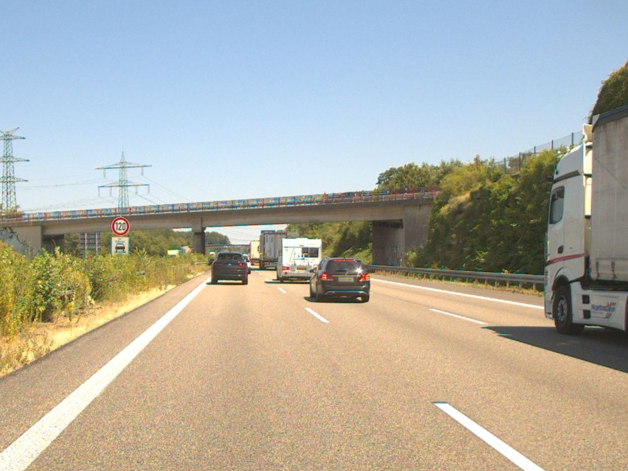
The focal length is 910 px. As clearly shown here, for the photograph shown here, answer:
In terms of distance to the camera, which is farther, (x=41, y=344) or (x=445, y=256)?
(x=445, y=256)

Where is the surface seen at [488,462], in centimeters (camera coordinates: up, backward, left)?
(-163, -691, -131)

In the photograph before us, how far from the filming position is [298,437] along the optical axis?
7.88m

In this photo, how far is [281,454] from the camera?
23.0 feet

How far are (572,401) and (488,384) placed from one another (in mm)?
1478

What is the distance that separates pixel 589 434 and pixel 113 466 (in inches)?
165

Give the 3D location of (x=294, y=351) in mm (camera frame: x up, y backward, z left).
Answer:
(-1788, -14580, 320)

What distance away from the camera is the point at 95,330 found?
18.0 m

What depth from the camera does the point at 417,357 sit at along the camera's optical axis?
14.0 m

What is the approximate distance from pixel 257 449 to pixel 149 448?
87 centimetres

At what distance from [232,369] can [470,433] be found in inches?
192

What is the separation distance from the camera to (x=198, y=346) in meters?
15.1

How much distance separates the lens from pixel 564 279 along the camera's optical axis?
19.2m

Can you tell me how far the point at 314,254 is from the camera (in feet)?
172

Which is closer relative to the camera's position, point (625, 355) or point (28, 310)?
point (625, 355)

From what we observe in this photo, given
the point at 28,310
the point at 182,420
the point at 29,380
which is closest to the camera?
the point at 182,420

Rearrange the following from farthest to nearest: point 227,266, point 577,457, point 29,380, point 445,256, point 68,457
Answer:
1. point 445,256
2. point 227,266
3. point 29,380
4. point 577,457
5. point 68,457

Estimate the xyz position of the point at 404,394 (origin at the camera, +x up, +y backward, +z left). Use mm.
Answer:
(-1707, -10251, -1012)

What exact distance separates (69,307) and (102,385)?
1204 centimetres

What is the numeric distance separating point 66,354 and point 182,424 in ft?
19.9

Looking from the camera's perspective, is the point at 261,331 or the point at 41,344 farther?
the point at 261,331

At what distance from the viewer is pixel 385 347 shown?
15.6 metres

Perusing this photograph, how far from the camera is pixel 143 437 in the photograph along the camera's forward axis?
25.1 feet
